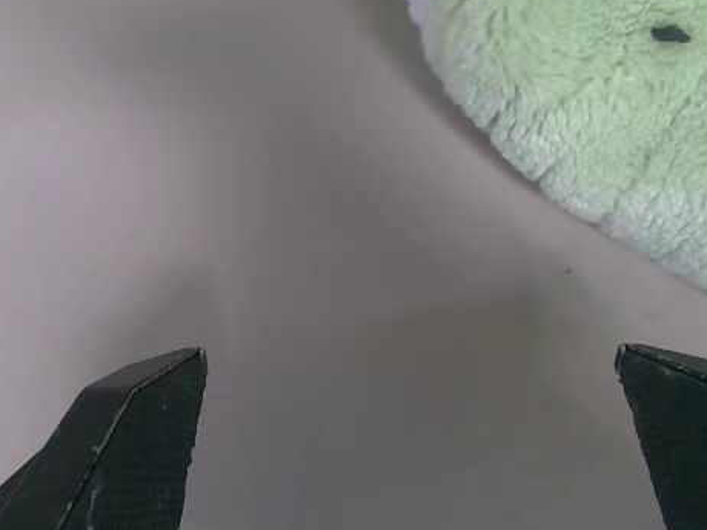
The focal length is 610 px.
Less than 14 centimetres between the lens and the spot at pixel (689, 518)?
yes
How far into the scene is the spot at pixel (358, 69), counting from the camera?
roughly 13.2 centimetres
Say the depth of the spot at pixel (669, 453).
roughly 8.4 centimetres
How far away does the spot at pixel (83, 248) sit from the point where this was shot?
roughly 12.7 centimetres
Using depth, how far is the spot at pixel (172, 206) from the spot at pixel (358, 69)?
roughly 4.9 centimetres
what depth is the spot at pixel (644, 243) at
roughly 11.3 centimetres
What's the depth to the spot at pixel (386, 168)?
roughly 12.7 centimetres
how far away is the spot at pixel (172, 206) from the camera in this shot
roughly 12.9 centimetres
